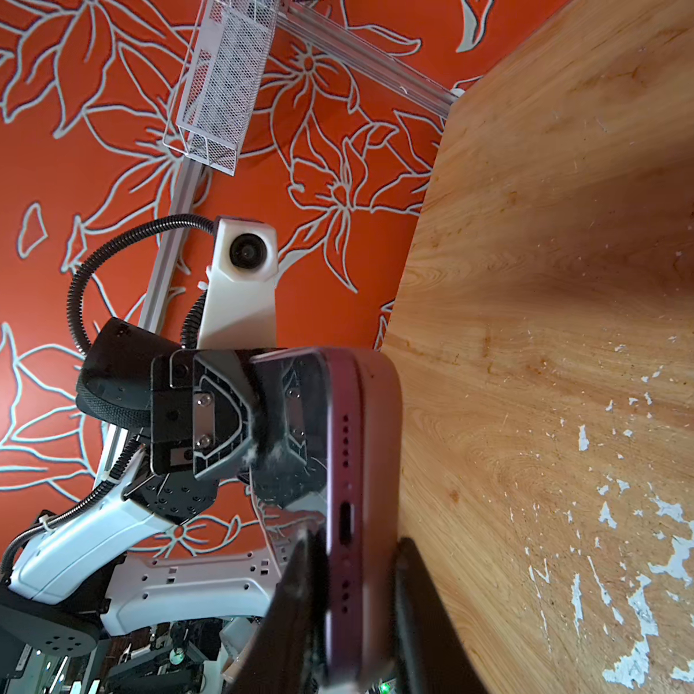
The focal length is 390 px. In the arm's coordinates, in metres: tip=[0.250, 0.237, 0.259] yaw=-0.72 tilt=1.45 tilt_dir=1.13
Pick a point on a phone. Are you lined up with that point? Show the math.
Phone: at (340, 456)
Spot straight below the gripper: (352, 558)
Offset right in the image ~ 0.023 m (as if seen from straight overhead; perspective puts the point's pixel left of the landing spot)
Offset up in the image ~ 0.011 m
Image right, in the arm's axes = (cos(yaw), sin(yaw)) = (cos(-0.72), sin(-0.72)) = (0.752, -0.659)
Image up, in the arm's axes = (-sin(yaw), cos(yaw)) = (0.659, 0.752)
Move = offset right * image right + offset up * image up = 0.023 * (0.752, -0.659) + 0.011 * (0.659, 0.752) = (0.025, -0.007) m
Goal = tip + move = (0.250, 0.237) + (0.025, -0.007) = (0.275, 0.230) m
Length of the move = sqrt(0.025**2 + (-0.007)**2) = 0.026 m
Lined up (within 0.02 m)? 0.026 >= 0.02, so no
